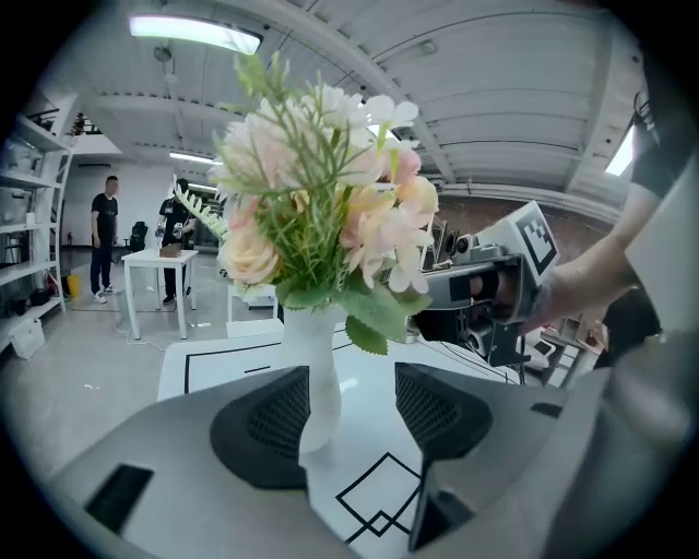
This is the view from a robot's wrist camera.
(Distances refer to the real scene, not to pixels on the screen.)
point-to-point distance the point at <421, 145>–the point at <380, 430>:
298.0 cm
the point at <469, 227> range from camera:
237.7 cm
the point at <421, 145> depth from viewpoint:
190.6 cm
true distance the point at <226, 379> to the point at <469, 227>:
327.7 cm
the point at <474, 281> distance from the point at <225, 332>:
210.5 cm
